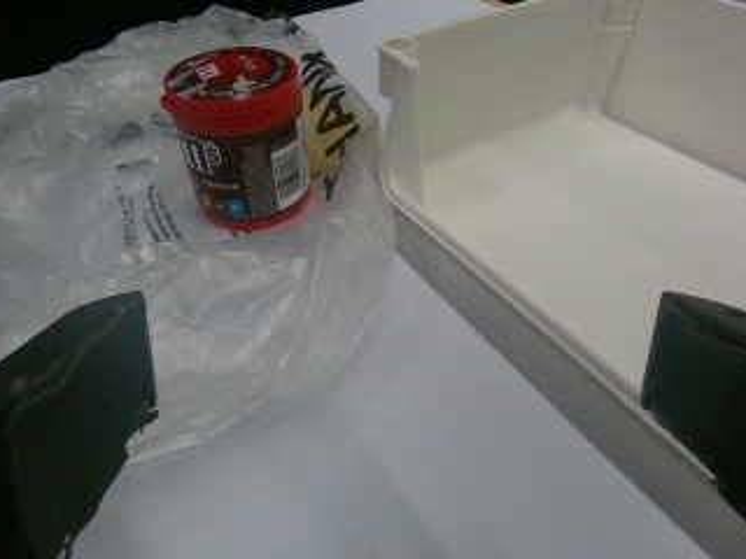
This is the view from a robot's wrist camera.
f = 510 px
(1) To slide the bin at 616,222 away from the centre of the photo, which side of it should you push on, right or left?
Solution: Left.
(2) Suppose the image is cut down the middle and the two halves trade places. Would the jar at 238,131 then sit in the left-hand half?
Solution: No.
